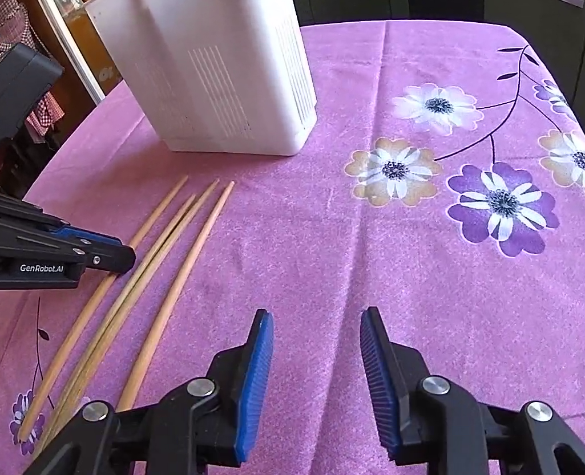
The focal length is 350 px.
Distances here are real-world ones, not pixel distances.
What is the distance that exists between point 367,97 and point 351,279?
17.3 cm

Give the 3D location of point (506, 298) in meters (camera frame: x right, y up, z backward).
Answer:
(0.106, -0.031, -0.150)

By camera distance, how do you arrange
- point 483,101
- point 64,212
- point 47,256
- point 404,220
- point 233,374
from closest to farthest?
point 233,374 < point 47,256 < point 404,220 < point 483,101 < point 64,212

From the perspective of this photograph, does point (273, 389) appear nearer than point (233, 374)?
No

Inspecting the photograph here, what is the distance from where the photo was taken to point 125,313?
204 millimetres

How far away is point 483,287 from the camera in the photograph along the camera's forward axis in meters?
0.157

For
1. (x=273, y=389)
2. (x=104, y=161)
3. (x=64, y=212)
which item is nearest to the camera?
(x=273, y=389)

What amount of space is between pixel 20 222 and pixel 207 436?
196mm

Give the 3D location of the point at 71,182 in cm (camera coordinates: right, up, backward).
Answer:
(-24.6, 6.1, -33.2)

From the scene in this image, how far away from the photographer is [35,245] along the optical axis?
12.6cm

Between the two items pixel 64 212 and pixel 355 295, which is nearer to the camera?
pixel 355 295

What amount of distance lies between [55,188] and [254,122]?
0.270 meters

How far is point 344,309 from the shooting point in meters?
0.172

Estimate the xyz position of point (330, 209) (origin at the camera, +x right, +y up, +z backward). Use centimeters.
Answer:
(2.3, 1.7, -21.2)

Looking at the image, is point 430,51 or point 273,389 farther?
point 430,51

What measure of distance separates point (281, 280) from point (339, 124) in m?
0.138

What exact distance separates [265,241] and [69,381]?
6.42 inches

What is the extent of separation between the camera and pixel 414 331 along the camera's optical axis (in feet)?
0.508

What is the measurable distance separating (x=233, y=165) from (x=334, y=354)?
165 millimetres

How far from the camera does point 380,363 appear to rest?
0.301 ft

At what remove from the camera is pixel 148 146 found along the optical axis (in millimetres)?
320

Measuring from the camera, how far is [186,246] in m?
0.225

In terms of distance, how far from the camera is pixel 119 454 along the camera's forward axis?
0.061 m
